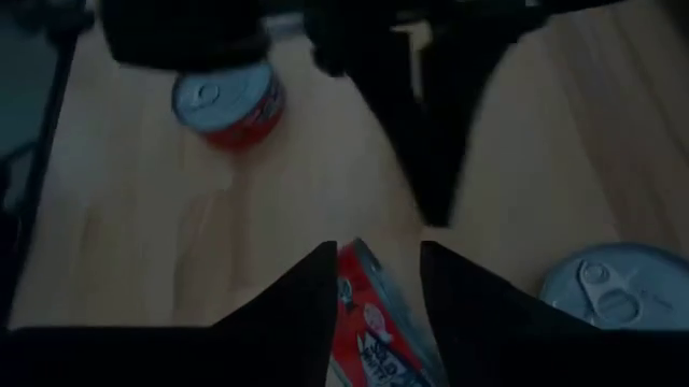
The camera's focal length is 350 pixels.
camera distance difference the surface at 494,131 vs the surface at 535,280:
0.037 m.
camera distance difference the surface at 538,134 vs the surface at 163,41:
0.136 m.
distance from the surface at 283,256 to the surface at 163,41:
0.171 m.
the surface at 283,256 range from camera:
0.246 m.
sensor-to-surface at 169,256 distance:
0.266 m.
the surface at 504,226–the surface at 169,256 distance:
0.241 m.
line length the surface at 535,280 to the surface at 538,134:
0.097 m.
